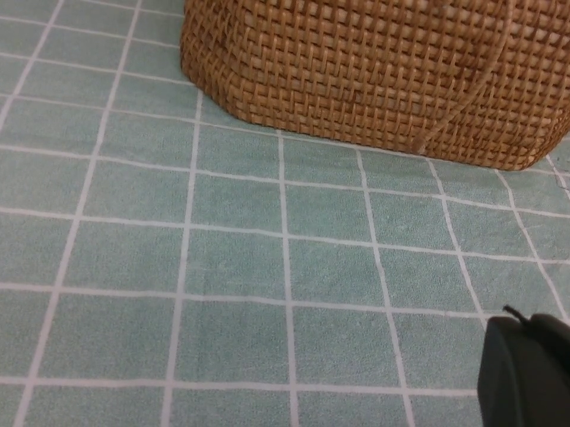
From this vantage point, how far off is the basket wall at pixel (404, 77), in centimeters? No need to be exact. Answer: about 28cm
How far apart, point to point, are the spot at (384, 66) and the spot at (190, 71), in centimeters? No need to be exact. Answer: about 12cm
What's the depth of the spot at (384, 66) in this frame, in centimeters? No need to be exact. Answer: about 28cm
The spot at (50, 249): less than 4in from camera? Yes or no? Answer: no
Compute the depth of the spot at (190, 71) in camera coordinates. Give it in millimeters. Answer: about 335mm
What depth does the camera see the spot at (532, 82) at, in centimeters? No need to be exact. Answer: about 28cm
